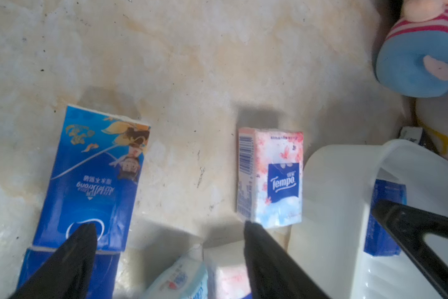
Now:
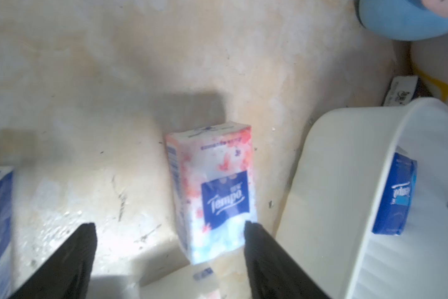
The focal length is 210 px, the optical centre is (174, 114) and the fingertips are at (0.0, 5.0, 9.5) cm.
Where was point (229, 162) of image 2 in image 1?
[288, 153]
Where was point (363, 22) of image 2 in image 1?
[378, 78]
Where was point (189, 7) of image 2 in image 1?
[262, 44]
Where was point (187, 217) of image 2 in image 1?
[256, 188]
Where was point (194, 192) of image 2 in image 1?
[263, 169]
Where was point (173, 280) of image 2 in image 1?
[230, 247]
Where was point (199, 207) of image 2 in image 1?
[265, 182]
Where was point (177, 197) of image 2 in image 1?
[245, 175]
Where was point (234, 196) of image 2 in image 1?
[289, 180]
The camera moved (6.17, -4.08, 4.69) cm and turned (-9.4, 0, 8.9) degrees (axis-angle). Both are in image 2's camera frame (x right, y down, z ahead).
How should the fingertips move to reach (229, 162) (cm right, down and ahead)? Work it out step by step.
Same point in image 1: (288, 153)
Lens distortion: small
With the camera's turn undone = (288, 153) rotated by (9.4, 0, -8.9) degrees = (289, 100)
Shift in y = 100 - 162 = -62 px
Pixels from centre = 100 - 114 = -14 px
Depth = (focal length * move down - pixels from centre * move ahead) / shift = (210 * (-4.08) - (-14) * 4.69) / (-62) = (-856.8 - (-65.66)) / (-62) = -791.14 / (-62) = 12.8 cm
Right of the camera ≈ 3.3 cm
Down from the camera ≈ 2.7 cm
Offset = (right, down, depth) - fingertips = (3.3, 2.7, 12.8) - (0.0, 5.0, 9.5) = (3.3, -2.3, 3.3) cm
Between the fingers? no
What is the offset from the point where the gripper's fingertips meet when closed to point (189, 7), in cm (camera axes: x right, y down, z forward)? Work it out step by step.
Same point in image 1: (262, 44)
Lens distortion: small
With the camera's turn undone = (262, 44) rotated by (9.4, 0, -8.9) degrees = (253, -11)
Shift in x = 253 - 189 = 64 px
Pixels from centre = 253 - 174 = 79 px
Depth = (focal length * move right - pixels from centre * move ahead) / shift = (210 * 6.17 - 79 * 4.69) / 64 = (1295.7 - 370.51) / 64 = 925.19 / 64 = 14.5 cm
Right of the camera ≈ 1.0 cm
Down from the camera ≈ -6.9 cm
Offset = (right, down, depth) - fingertips = (1.0, -6.9, 14.5) - (0.0, 5.0, 9.5) = (1.0, -11.9, 5.0) cm
Between the fingers? no
